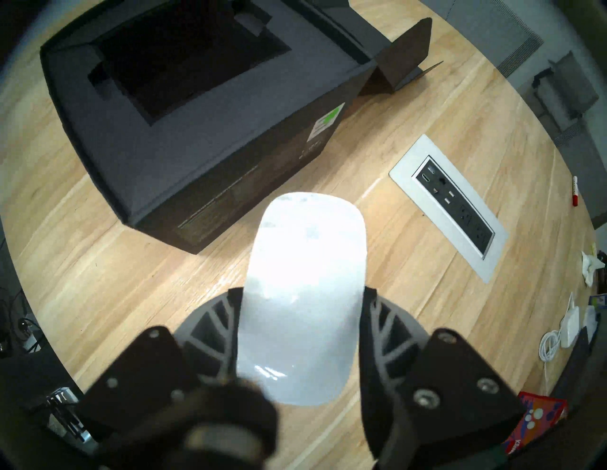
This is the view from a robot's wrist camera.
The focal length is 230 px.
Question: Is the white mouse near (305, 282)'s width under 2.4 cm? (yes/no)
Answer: No

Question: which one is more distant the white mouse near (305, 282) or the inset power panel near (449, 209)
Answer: inset power panel

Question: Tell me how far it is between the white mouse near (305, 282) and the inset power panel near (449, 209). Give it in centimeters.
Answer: 34.4

